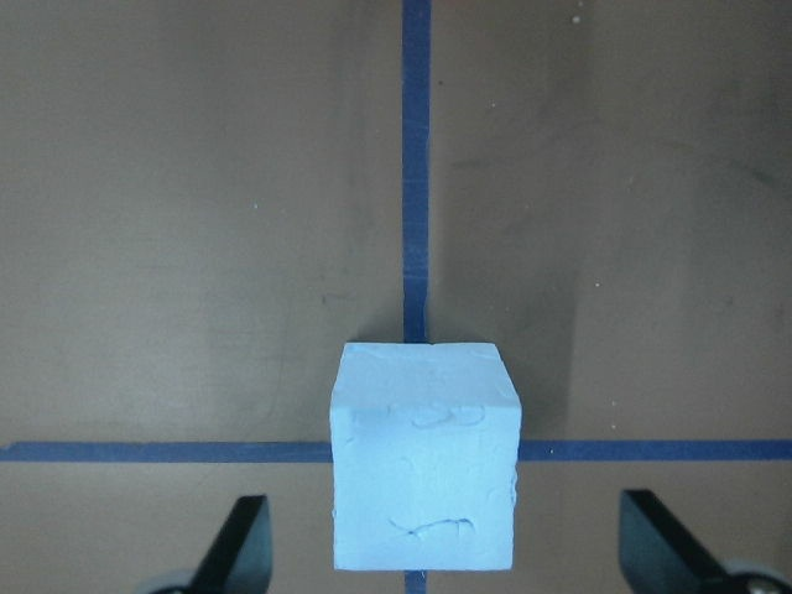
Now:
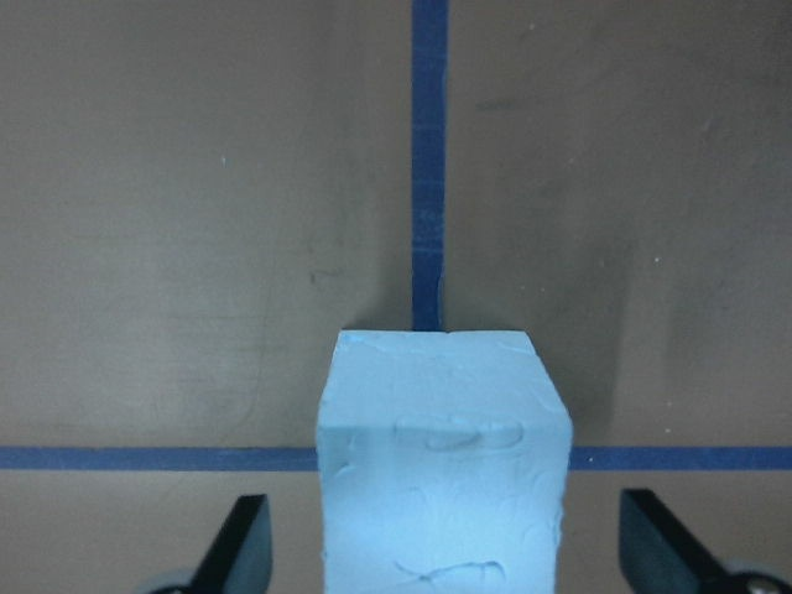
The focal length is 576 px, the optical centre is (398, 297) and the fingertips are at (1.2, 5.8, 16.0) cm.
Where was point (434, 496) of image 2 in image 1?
[419, 464]
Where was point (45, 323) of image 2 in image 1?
[106, 337]
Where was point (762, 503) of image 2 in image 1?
[696, 488]
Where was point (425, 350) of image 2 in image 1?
[413, 357]
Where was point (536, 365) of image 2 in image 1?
[500, 367]
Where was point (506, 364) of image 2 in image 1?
[476, 366]
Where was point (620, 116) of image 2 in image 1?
[563, 173]
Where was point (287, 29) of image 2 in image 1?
[308, 108]
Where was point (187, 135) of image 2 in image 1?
[227, 187]
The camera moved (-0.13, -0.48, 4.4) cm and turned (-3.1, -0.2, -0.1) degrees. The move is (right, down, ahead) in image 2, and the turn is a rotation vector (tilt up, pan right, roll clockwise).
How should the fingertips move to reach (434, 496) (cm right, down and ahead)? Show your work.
Same point in image 1: (419, 464)
Lens distortion: small
Without the rotation = (419, 464) rotated by (3.1, 0.2, 0.1) degrees = (420, 431)
Disparity in y = 431 - 496 = -65 px
Pixels from centre = 431 - 297 = 134 px
Depth = (focal length · move down - pixels from centre · move ahead) / disparity = (576 · (-0.48) - 134 · 4.4) / (-65) = (-276.48 - 589.6) / (-65) = -866.08 / (-65) = 13.3 cm
Right of the camera = (x - centre x) · depth / focal length = (434 - 398) · 13.3 / 576 = 0.8 cm
Down from the camera = (y - centre y) · depth / focal length = (496 - 297) · 13.3 / 576 = 4.6 cm
From the fingertips = (right, down, depth) - fingertips = (0.8, 4.6, 13.3) - (1.2, 5.8, 16.0) = (-0.4, -1.2, -2.7) cm
Between the fingers? maybe
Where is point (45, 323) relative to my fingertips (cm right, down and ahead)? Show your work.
Same point in image 1: (106, 337)
Lens distortion: small
Without the rotation = (106, 337) rotated by (3.1, 0.2, 0.1) degrees = (109, 305)
Disparity in x = 109 - 45 = 64 px
Pixels from centre = 109 - 398 = -289 px
Depth = (focal length · move right - pixels from centre · move ahead) / disparity = (576 · (-0.13) - (-289) · 4.4) / 64 = (-74.88 - (-1271.6)) / 64 = 1196.72 / 64 = 18.7 cm
Right of the camera = (x - centre x) · depth / focal length = (45 - 398) · 18.7 / 576 = -11.5 cm
Down from the camera = (y - centre y) · depth / focal length = (323 - 297) · 18.7 / 576 = 0.8 cm
From the fingertips = (right, down, depth) - fingertips = (-11.5, 0.8, 18.7) - (1.2, 5.8, 16.0) = (-12.7, -5.0, 2.7) cm
Between the fingers? no
